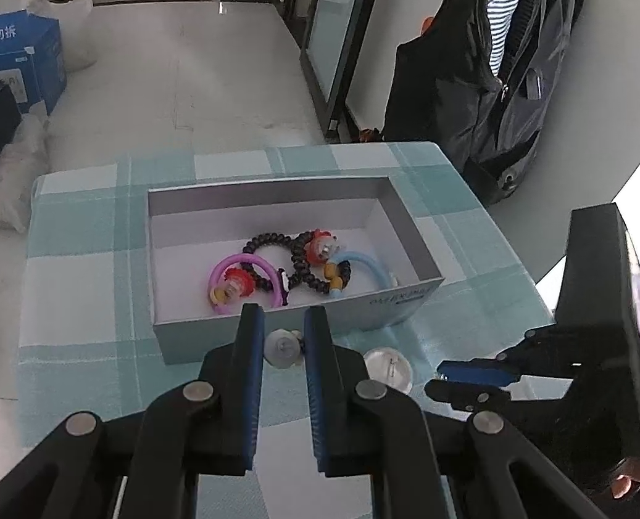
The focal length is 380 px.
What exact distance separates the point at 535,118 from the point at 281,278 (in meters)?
0.412

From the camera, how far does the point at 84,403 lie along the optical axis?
0.630 feet

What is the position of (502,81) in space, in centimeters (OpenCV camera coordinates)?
(23.9, -21.9, 40.8)

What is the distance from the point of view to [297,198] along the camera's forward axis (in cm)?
27.8

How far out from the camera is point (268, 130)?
109.8 cm

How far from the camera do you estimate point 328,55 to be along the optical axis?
44.04 inches

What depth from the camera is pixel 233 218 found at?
0.892ft

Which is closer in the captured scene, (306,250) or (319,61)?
(306,250)

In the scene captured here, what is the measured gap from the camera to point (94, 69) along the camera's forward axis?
1.130 m

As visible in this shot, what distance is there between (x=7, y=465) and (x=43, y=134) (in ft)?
2.643

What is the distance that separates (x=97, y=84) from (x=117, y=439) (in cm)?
141.9

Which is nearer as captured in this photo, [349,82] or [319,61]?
[349,82]

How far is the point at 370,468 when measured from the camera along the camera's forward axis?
70 millimetres

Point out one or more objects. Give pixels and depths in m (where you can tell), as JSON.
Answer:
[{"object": "grey box", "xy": [282, 191], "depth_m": 0.265}, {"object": "round badge", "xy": [283, 348], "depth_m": 0.134}, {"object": "pink bracelet", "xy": [245, 265]}, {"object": "black bead bracelet", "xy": [303, 271]}, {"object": "blue bracelet", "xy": [374, 265]}, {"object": "black jacket", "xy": [448, 52], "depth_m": 0.408}]

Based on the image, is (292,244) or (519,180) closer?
(292,244)

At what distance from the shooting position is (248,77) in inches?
50.37

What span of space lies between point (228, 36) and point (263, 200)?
160.7 centimetres

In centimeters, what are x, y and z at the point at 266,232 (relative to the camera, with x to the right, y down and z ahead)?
(-4.2, -2.1, 29.5)
